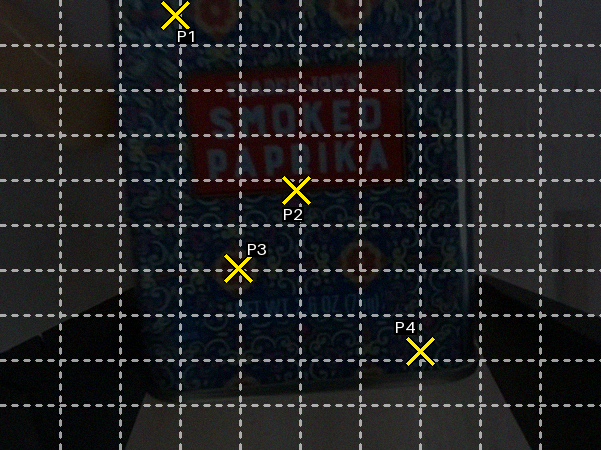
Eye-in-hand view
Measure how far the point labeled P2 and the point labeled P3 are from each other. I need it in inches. 0.7 inches
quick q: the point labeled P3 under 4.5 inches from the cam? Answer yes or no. yes
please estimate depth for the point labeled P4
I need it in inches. 3.1 inches
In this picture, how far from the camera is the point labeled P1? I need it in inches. 2.8 inches
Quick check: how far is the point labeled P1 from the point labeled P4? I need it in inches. 2.8 inches
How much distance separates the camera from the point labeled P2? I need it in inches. 2.9 inches
